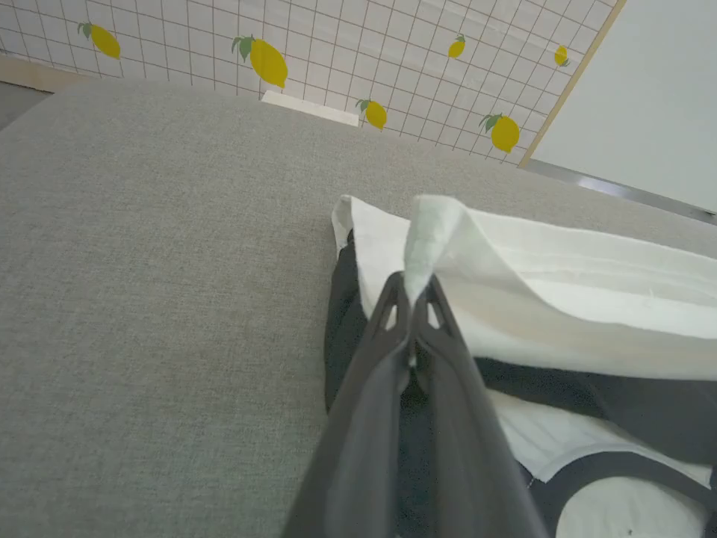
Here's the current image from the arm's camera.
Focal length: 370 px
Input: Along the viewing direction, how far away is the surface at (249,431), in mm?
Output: 180
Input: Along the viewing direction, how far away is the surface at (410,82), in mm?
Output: 833
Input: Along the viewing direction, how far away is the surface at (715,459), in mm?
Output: 210
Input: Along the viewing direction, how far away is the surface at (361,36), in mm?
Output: 772
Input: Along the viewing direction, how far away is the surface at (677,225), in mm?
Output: 430
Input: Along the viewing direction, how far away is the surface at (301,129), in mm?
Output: 376
